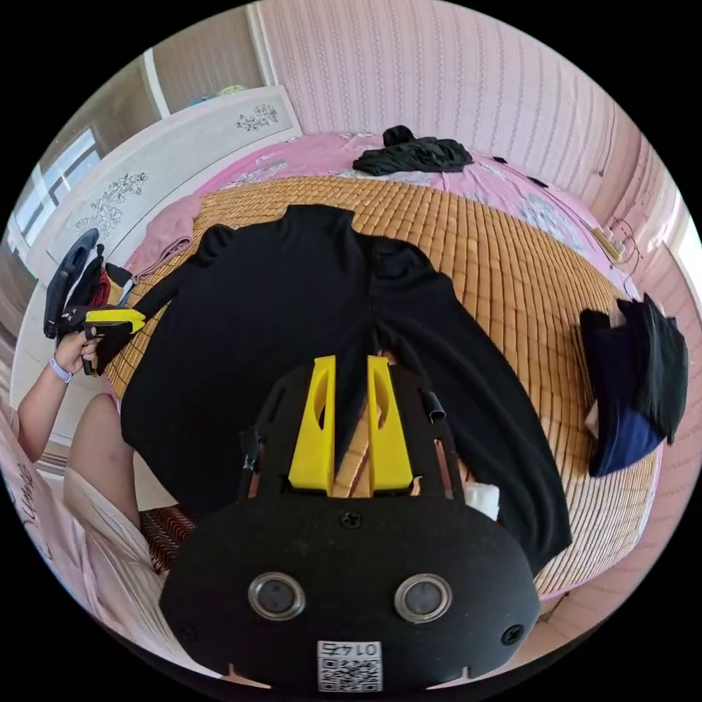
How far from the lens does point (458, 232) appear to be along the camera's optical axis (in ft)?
1.165

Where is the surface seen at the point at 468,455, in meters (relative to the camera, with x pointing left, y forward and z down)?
(-0.133, 0.195, 0.111)

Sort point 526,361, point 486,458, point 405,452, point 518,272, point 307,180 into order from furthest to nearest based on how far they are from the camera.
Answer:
1. point 307,180
2. point 518,272
3. point 526,361
4. point 486,458
5. point 405,452

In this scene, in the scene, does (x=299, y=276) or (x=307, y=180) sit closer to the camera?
(x=299, y=276)

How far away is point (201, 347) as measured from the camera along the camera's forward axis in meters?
0.274

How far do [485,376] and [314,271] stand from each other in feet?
0.993

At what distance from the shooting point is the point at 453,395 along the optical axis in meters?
0.227

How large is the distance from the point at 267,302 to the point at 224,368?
120 mm

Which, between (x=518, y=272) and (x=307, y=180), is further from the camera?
(x=307, y=180)

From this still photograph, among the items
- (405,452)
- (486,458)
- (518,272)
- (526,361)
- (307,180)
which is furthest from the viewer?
(307,180)

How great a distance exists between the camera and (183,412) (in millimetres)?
237

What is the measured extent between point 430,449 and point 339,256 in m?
0.343

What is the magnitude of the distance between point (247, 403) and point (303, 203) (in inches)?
19.98

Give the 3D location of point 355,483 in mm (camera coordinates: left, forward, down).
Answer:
(-5, 205, 141)

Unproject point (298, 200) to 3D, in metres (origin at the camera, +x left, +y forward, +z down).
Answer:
(0.144, 0.455, -0.428)

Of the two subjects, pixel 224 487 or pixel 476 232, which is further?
pixel 476 232

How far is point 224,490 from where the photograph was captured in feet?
0.656

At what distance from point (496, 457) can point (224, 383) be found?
360 mm

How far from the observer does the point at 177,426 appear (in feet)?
0.754

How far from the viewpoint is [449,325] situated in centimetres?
26.7

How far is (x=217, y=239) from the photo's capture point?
36.4 centimetres

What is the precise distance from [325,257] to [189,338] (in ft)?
0.899

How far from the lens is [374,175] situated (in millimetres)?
499
